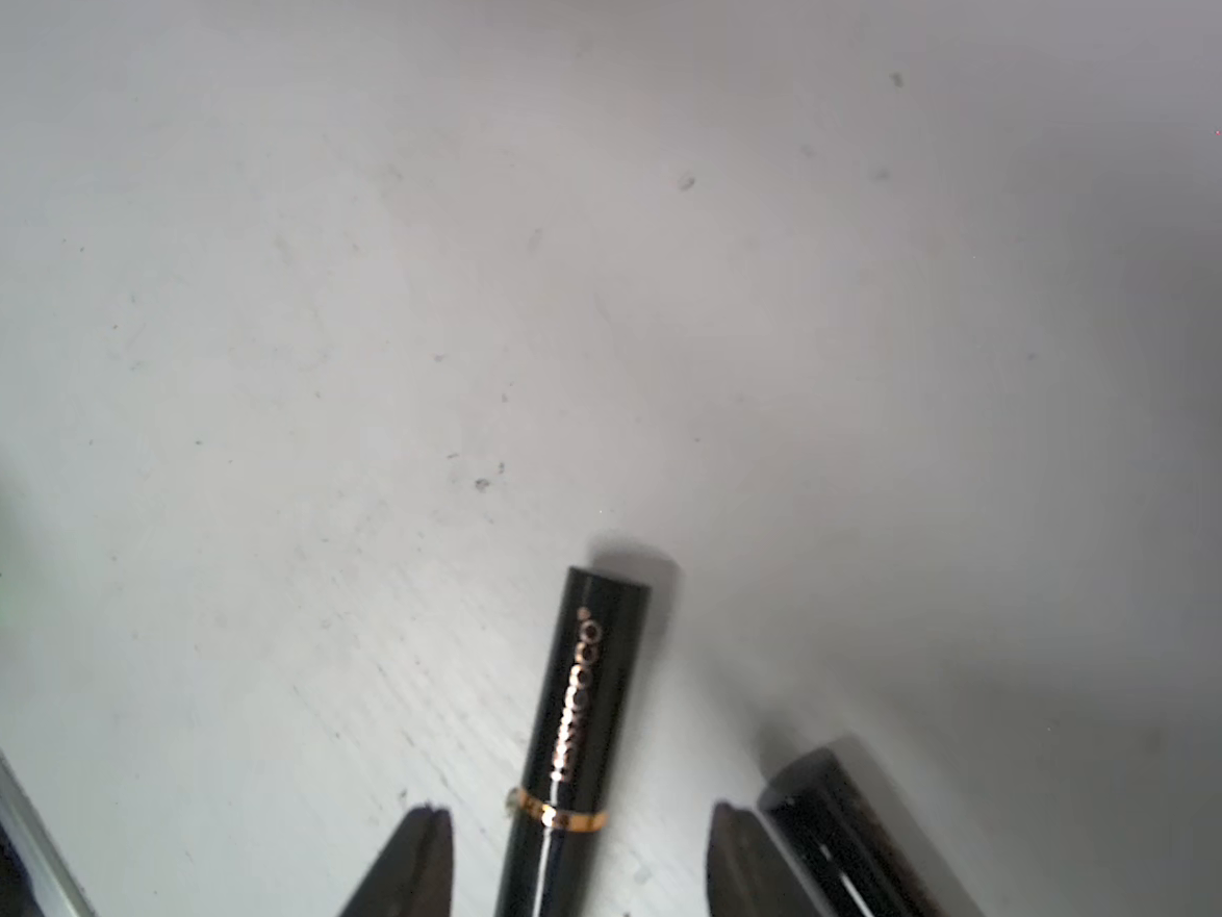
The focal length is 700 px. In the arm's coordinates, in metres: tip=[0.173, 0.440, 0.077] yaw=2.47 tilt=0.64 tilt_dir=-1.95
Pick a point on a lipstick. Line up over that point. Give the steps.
Lipstick: at (563, 787)
Spot straight below the gripper: (629, 732)
Error right in the picture ≈ -0.014 m
Error up in the picture ≈ -0.010 m
Picture right, in the arm's axes = (cos(yaw), sin(yaw)) = (cos(2.47), sin(2.47)) = (-0.783, 0.622)
Picture up, in the arm's axes = (-sin(yaw), cos(yaw)) = (-0.622, -0.783)
Move = error right × picture right + error up × picture up = -0.014 × (-0.783, 0.622) + (-0.010) × (-0.622, -0.783) = (0.017, -0.001) m
Target = tip + move = (0.173, 0.440) + (0.017, -0.001) = (0.190, 0.439) m
Length of the move = √(0.017² + (-0.001)²) = 0.017 m
Already lined up (within 0.02 m)? 0.017 < 0.02, so yes
